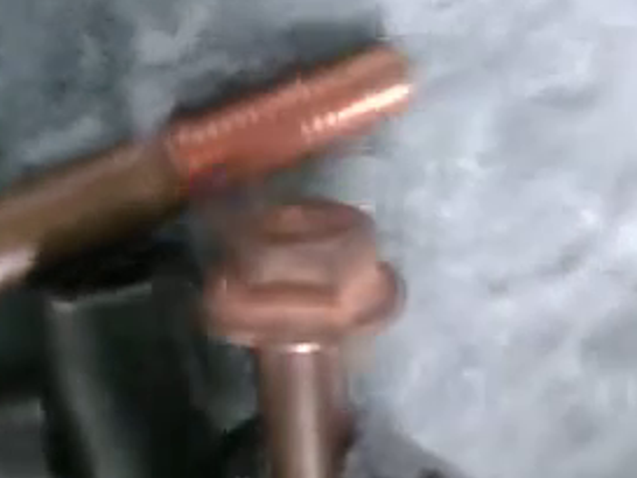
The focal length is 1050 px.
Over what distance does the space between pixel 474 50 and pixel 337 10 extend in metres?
0.016

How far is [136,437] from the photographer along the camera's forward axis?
0.379ft

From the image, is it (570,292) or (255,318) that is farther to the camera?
(570,292)

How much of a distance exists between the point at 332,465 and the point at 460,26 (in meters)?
0.051

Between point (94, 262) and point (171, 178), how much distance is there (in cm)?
1.3

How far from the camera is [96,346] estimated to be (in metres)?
0.113

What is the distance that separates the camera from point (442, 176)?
0.402 ft

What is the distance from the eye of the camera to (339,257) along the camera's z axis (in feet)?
0.344

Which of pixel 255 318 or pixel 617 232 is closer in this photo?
pixel 255 318

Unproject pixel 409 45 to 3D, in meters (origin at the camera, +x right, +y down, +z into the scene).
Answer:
(0.010, -0.022, 0.118)

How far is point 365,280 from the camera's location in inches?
4.18

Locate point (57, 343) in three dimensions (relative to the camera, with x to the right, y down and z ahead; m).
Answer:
(-0.028, 0.011, 0.113)

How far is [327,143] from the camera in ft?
0.384

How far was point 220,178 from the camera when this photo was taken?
11.6cm

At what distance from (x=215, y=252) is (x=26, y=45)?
0.030 m

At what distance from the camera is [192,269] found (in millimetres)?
120

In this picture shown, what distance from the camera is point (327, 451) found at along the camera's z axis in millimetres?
113

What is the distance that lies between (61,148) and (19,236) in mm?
12

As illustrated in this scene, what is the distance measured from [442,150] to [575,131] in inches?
0.61

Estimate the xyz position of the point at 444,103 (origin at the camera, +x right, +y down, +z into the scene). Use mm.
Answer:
(14, -15, 120)
